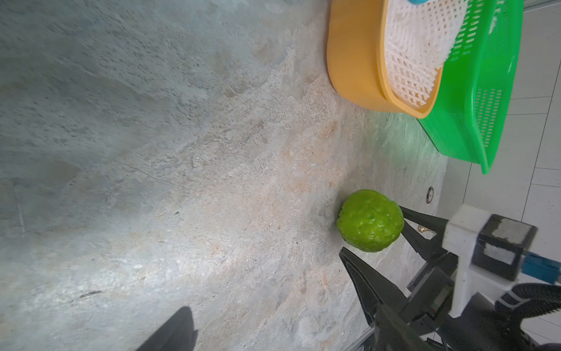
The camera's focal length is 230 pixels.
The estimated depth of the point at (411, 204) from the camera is 46.4 cm.
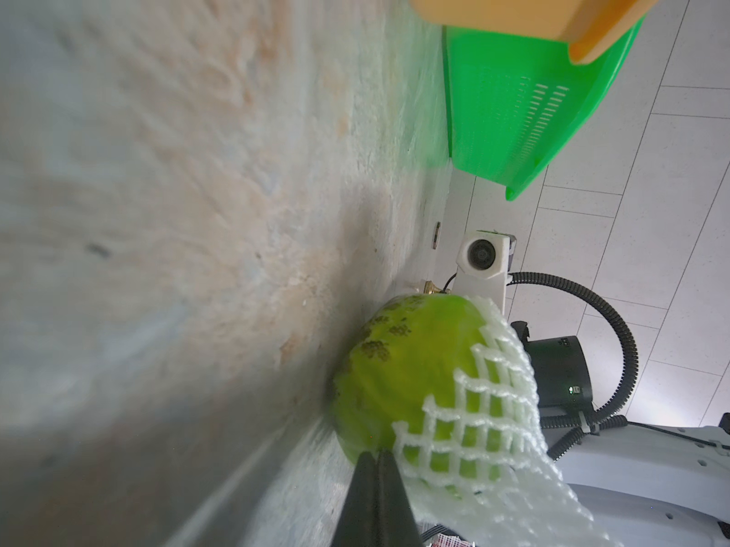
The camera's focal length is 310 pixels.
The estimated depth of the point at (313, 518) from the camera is 12.5 cm.
